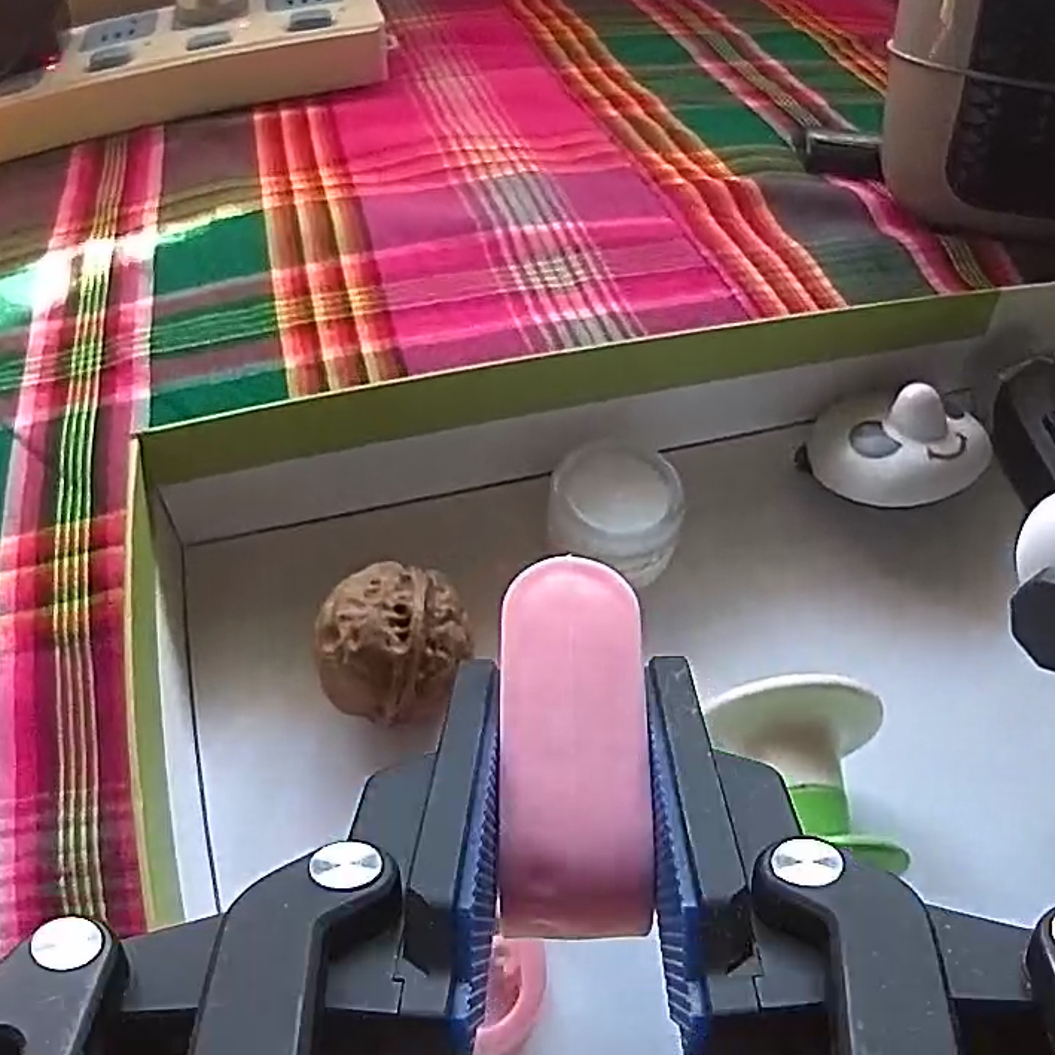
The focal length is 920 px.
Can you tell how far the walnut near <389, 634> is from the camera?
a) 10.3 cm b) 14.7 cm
b
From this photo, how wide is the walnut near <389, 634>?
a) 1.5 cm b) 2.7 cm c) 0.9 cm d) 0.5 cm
b
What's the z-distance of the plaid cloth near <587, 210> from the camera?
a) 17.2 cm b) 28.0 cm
b
